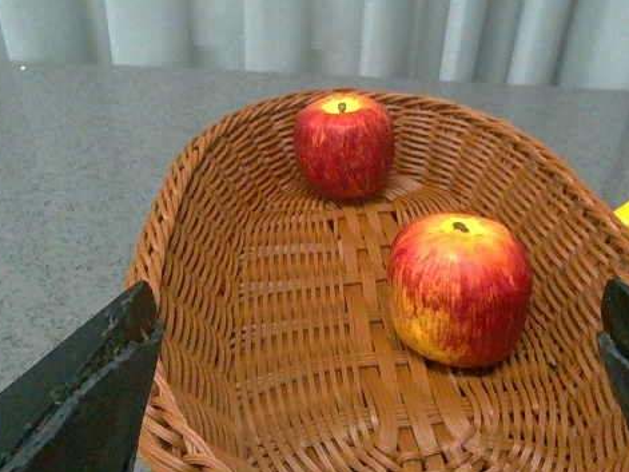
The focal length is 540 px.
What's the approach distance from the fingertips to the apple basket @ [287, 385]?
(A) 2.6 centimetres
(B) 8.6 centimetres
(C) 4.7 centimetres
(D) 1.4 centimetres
B

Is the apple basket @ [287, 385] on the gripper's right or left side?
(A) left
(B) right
A

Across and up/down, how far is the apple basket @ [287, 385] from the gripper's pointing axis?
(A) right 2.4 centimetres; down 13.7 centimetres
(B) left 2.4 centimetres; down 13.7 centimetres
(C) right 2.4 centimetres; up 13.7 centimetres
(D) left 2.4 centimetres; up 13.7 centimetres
B

